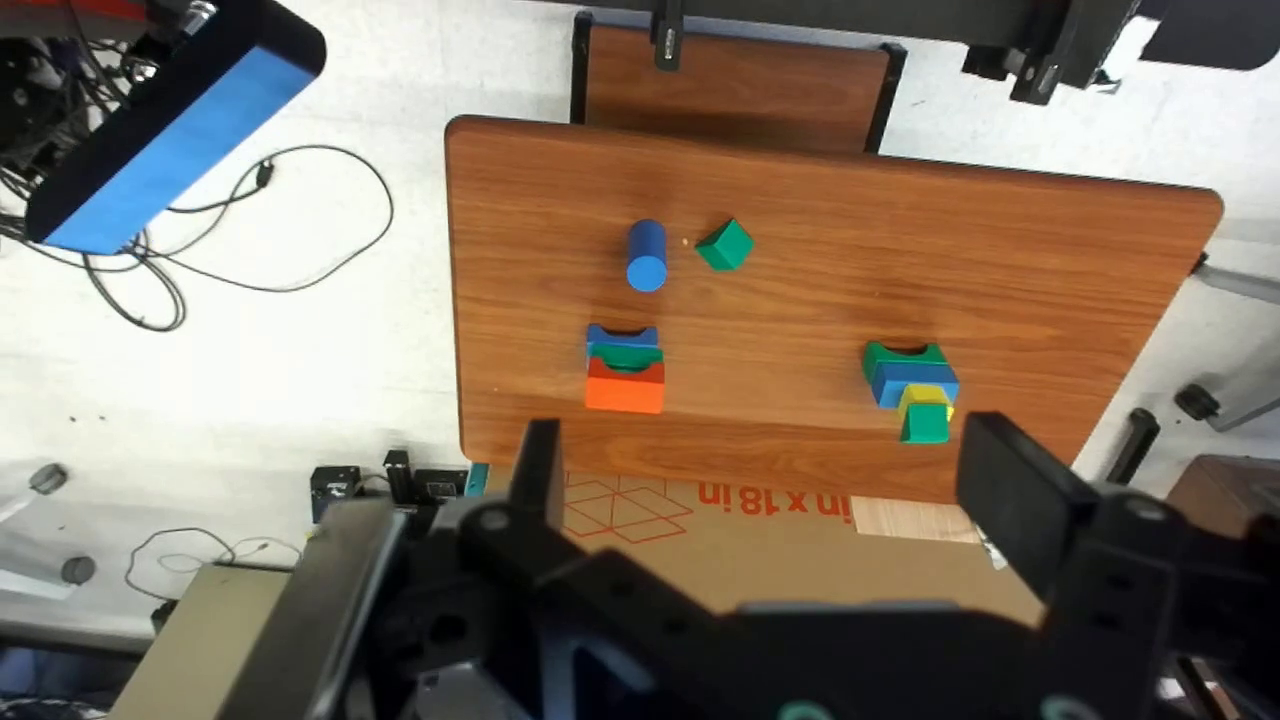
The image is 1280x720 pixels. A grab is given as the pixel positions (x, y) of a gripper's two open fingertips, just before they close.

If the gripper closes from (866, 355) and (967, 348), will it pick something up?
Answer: No

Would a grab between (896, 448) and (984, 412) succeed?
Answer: No

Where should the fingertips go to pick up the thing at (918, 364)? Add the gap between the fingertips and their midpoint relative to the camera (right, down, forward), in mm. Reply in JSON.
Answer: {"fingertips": [[864, 394], [963, 391]], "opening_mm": 80, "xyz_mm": [228, 27, 613]}

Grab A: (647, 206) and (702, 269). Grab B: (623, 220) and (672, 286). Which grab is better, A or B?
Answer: B

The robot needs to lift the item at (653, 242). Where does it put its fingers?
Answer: [[616, 252], [678, 256]]

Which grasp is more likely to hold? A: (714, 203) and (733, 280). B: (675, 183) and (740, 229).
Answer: A

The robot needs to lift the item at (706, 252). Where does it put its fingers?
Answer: [[695, 220], [757, 263]]

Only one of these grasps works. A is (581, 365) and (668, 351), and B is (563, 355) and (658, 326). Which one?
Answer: A

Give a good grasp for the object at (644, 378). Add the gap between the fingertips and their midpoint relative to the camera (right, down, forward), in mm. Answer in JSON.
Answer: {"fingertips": [[580, 382], [668, 353]], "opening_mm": 84, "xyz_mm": [-15, 6, 635]}

